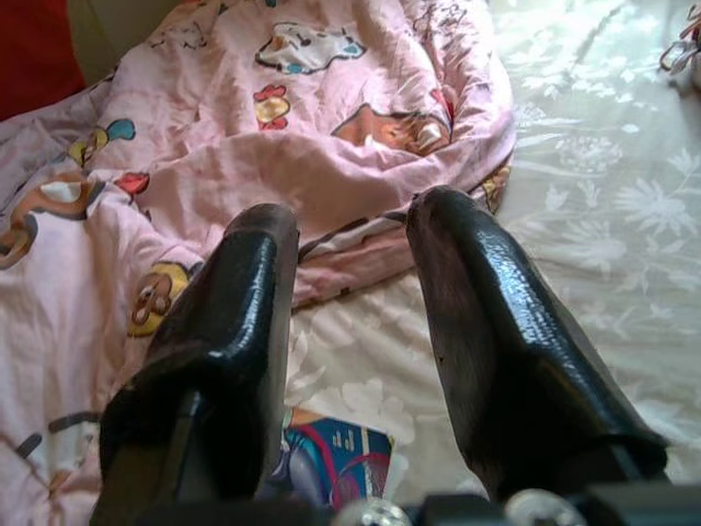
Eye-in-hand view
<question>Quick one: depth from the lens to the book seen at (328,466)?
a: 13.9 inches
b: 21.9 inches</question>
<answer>a</answer>
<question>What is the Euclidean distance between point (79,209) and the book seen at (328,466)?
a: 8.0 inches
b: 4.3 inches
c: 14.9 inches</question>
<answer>c</answer>
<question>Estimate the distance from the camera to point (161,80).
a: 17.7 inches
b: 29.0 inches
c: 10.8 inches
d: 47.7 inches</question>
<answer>b</answer>
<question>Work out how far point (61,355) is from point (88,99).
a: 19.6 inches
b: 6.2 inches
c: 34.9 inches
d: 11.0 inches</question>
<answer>a</answer>
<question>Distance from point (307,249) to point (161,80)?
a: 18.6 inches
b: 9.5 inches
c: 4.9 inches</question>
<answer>a</answer>
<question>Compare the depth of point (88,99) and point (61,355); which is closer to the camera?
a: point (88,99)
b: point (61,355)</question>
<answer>b</answer>
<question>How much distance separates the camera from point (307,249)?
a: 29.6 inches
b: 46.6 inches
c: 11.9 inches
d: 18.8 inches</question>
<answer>d</answer>
